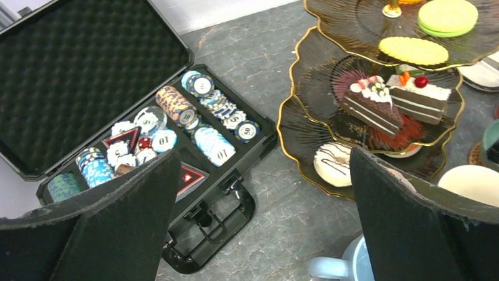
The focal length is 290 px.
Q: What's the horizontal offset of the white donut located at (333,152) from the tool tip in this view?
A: 9.6 cm right
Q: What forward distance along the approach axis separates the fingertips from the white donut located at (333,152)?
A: 14.6 cm
